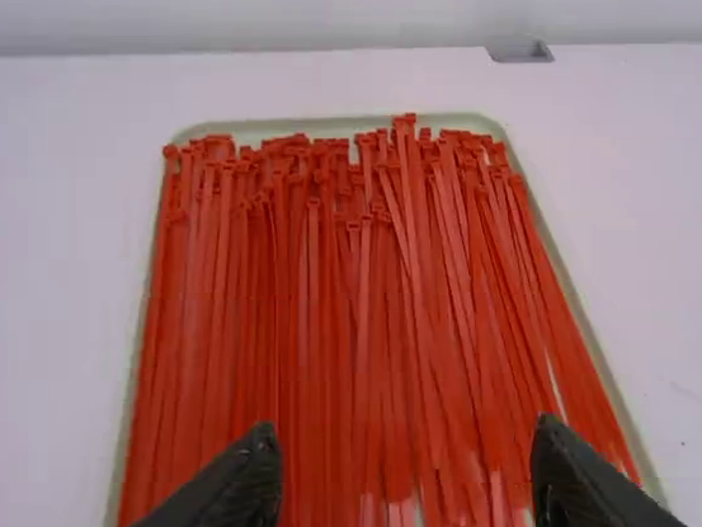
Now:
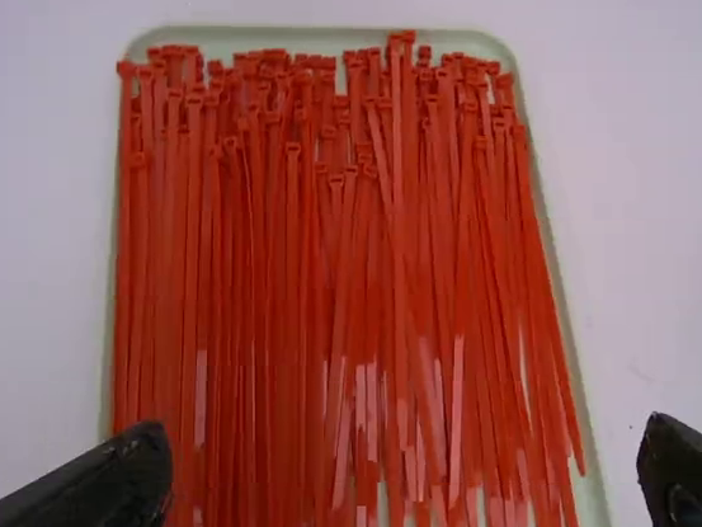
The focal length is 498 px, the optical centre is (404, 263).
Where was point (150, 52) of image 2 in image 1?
[191, 142]
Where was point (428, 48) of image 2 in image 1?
[428, 129]
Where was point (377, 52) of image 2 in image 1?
[384, 132]
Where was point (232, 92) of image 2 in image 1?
[260, 164]
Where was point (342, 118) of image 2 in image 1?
[356, 181]
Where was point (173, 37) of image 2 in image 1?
[211, 130]
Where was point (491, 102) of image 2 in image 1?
[488, 163]
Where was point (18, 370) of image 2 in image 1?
[44, 402]
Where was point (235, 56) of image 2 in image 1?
[263, 142]
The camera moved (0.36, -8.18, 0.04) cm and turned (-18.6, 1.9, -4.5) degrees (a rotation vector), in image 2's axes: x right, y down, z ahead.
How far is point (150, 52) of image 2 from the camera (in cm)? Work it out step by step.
Match in image 1: (191, 142)
Lens distortion: small
Corrected for the turn = (191, 142) rotated by (18.6, -1.9, 4.5) degrees = (155, -77)
Shift in y = -77 - 52 = -129 px
Pixels from centre = -77 - 263 = -340 px
Depth = (focal length * move down - pixels from centre * move ahead) / shift = (498 * (-8.18) - (-340) * 0.04) / (-129) = (-4073.64 - (-13.6)) / (-129) = -4060.04 / (-129) = 31.5 cm
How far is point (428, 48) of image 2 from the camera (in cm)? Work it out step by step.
Match in image 1: (428, 129)
Lens distortion: small
Corrected for the turn = (428, 129) rotated by (18.6, -1.9, 4.5) degrees = (433, -66)
Shift in y = -66 - 48 = -114 px
Pixels from centre = -66 - 263 = -329 px
Depth = (focal length * move down - pixels from centre * move ahead) / shift = (498 * (-8.18) - (-329) * 0.04) / (-114) = (-4073.64 - (-13.16)) / (-114) = -4060.48 / (-114) = 35.6 cm
